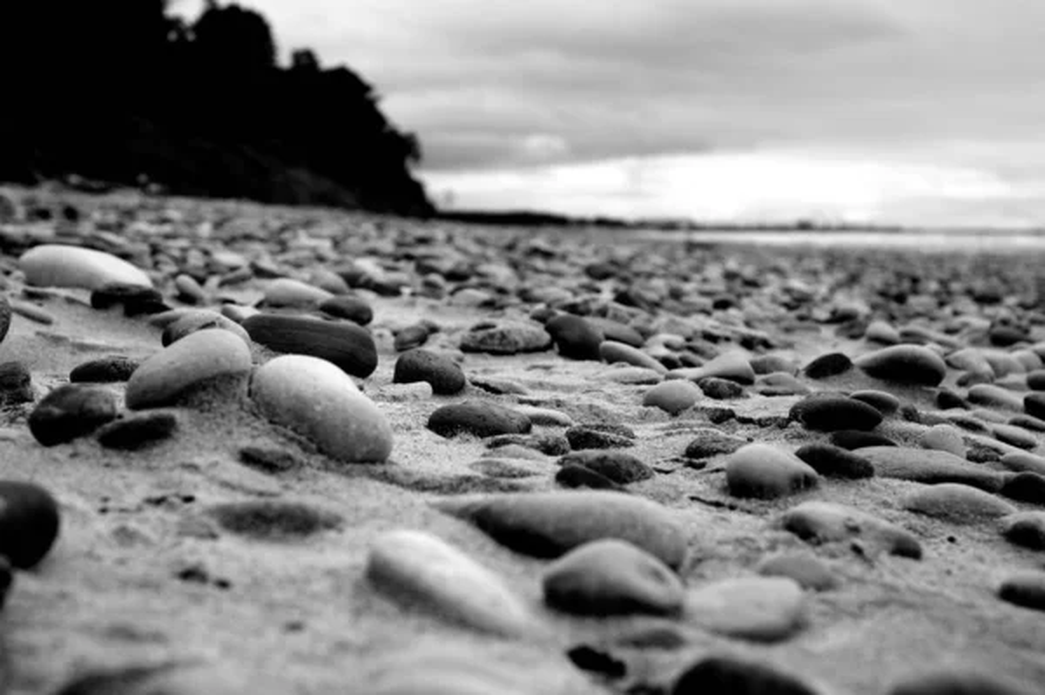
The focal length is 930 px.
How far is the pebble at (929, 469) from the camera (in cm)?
51.9
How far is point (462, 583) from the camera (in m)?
0.314
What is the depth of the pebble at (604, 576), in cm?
32.3
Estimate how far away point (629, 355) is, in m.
0.861
